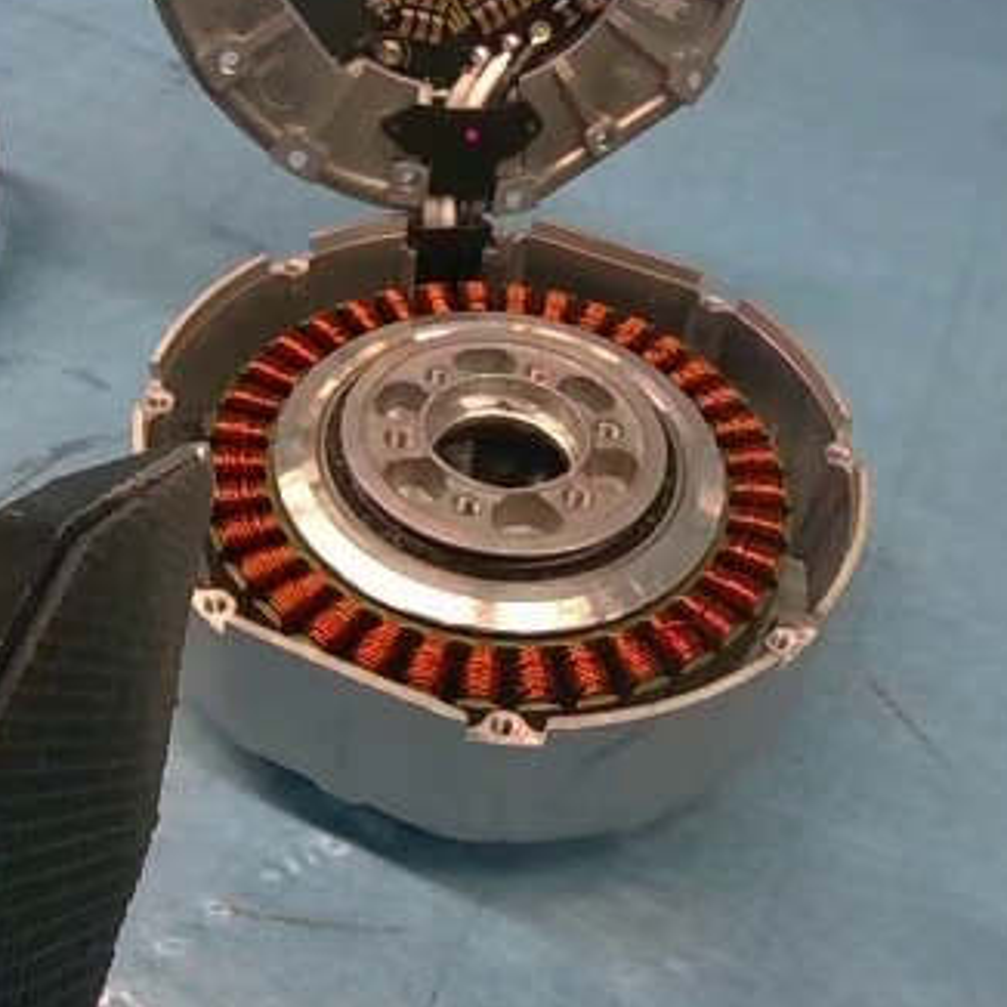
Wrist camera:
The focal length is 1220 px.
For a two-finger grasp, how wide is the round copper-wound motor housing located at (517,752) in cm?
approx. 9.3 cm
I want to know how far the round copper-wound motor housing located at (517,752) is from the camera. Use cm.
approx. 13.4 cm
